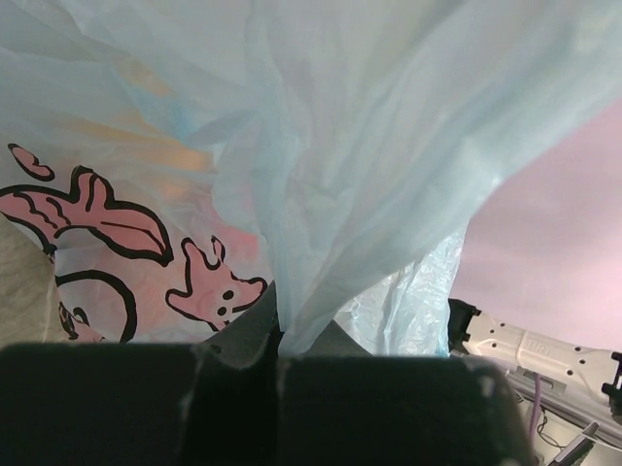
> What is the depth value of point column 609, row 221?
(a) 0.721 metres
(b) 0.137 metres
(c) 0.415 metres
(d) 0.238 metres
(a)
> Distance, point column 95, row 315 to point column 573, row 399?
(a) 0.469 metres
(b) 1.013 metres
(b)
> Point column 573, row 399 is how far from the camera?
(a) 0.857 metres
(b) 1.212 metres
(a)
